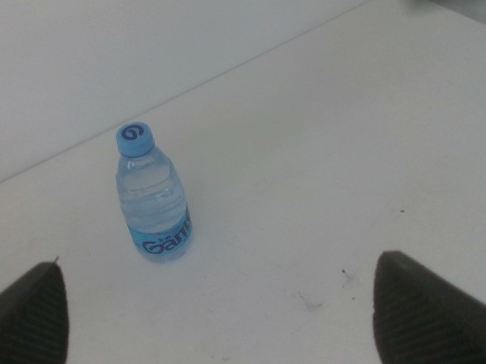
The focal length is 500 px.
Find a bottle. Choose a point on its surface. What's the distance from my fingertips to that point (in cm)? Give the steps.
Where the fingertips would meet: at (226, 287), depth ≈ 11.9 cm
Bottle: at (152, 193), depth ≈ 45.7 cm
Ahead = object depth - fingertip depth = 45.7 - 11.9 = 33.8 cm
Right of the fingertips ≈ -5.7 cm
Down from the fingertips ≈ -0.4 cm
Total distance = √(ahead² + right² + down²) = √(33.8² + (-5.7)² + (-0.4)²) = 34.3 cm
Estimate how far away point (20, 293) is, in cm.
9.7
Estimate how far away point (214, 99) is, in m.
0.710
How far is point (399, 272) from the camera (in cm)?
10.4
